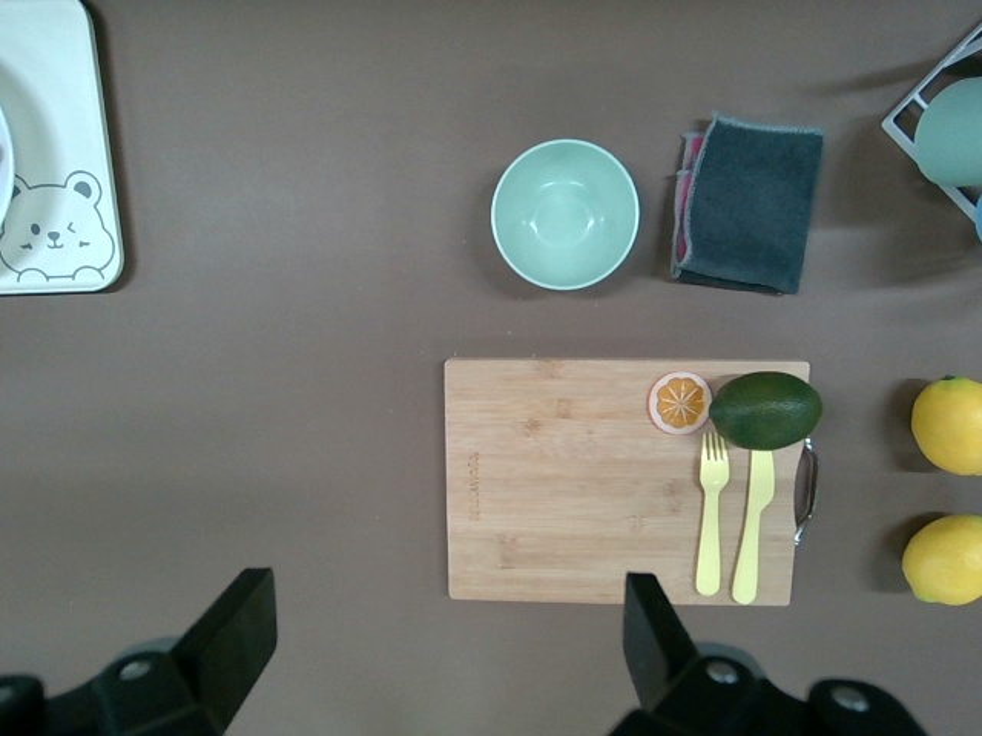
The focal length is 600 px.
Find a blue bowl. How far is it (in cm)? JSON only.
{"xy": [563, 206], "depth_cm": 52.7}
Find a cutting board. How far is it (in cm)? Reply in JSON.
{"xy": [571, 494], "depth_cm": 56.5}
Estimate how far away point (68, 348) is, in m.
0.59
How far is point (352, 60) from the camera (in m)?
0.53
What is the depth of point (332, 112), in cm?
53.8
